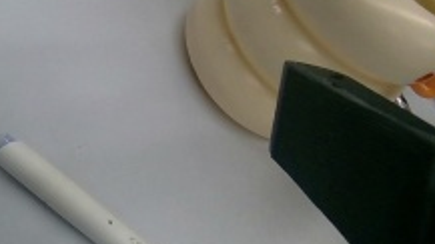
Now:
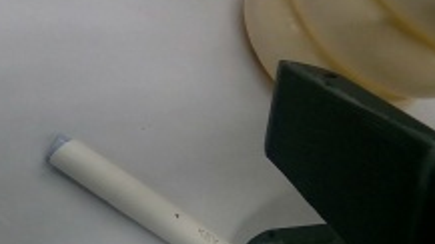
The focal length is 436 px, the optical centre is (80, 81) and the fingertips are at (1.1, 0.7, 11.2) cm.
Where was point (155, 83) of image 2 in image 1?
[97, 98]
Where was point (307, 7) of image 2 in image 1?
[240, 29]
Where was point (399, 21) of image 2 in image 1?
[320, 45]
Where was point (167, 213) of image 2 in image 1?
[101, 218]
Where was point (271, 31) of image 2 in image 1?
[209, 51]
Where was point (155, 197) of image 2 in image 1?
[90, 201]
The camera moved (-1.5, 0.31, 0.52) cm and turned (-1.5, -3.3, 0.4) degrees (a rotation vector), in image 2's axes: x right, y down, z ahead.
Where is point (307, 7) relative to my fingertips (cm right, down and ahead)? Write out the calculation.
Same point in image 1: (240, 29)
Lens distortion: small
Corrected for the turn = (240, 29) rotated by (1.5, 3.3, -0.4) degrees = (269, 15)
Parallax in x = 269 − 307 = -38 px
Pixels from centre = 269 − 80 = 189 px
Depth = (focal length × move right − pixels from centre × move ahead) / parallax = (436 × (-1.5) − 189 × 0.52) / (-38) = (-654 − 98.28) / (-38) = -752.28 / (-38) = 19.8 cm
Right of the camera = (x − centre x) × depth / focal length = (307 − 80) × 19.8 / 436 = 10.3 cm
Down from the camera = (y − centre y) × depth / focal length = (7 − 81) × 19.8 / 436 = -3.4 cm
Offset = (right, down, depth) − fingertips = (10.3, -3.4, 19.8) − (1.1, 0.7, 11.2) = (9.2, -4.1, 8.6) cm
If I closed now, would that point be between the fingertips? no
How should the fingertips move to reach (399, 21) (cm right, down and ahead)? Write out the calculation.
Same point in image 1: (320, 45)
Lens distortion: small
Corrected for the turn = (320, 45) rotated by (1.5, 3.3, -0.4) degrees = (354, 30)
Parallax in x = 354 − 399 = -45 px
Pixels from centre = 354 − 80 = 274 px
Depth = (focal length × move right − pixels from centre × move ahead) / parallax = (436 × (-1.5) − 274 × 0.52) / (-45) = (-654 − 142.48) / (-45) = -796.48 / (-45) = 17.7 cm
Right of the camera ≈ 13.2 cm
Down from the camera ≈ -2.5 cm
Offset = (right, down, depth) − fingertips = (13.2, -2.5, 17.7) − (1.1, 0.7, 11.2) = (12.1, -3.2, 6.5) cm
If I closed now, would that point be between the fingertips? no
